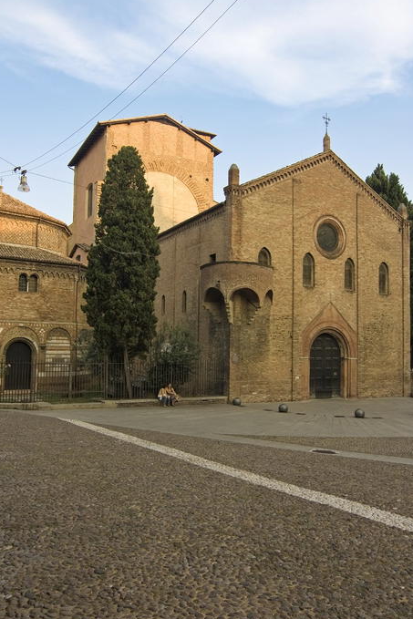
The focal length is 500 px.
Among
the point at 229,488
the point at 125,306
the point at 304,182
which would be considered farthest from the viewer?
the point at 304,182

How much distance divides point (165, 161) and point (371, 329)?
18.4 m

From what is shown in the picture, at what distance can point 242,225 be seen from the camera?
21622 millimetres

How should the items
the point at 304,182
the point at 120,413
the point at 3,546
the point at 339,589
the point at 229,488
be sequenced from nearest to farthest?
the point at 339,589, the point at 3,546, the point at 229,488, the point at 120,413, the point at 304,182

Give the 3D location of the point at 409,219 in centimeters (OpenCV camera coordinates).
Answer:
(1405, -624, 3444)

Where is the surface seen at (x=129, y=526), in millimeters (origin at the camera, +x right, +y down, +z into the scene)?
(-710, 1986, 4509)

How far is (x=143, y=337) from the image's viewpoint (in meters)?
20.1

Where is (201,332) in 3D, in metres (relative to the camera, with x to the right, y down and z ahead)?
(-0.26, 1.07, 23.38)

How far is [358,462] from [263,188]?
52.9ft

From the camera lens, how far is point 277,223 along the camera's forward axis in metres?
22.6

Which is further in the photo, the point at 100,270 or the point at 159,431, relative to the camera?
the point at 100,270

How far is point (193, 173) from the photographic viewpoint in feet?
117

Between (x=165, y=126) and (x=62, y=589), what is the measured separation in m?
35.0

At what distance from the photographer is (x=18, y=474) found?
6.48m

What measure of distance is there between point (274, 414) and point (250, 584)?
1412cm

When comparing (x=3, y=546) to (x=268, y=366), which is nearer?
(x=3, y=546)

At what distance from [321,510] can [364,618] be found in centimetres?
226

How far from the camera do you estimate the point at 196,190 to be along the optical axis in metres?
35.7

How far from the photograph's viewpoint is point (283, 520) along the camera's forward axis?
15.8 feet

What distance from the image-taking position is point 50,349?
1069 inches

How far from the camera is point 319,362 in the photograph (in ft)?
78.6

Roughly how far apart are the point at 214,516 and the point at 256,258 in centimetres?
1760

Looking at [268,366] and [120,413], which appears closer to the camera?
[120,413]
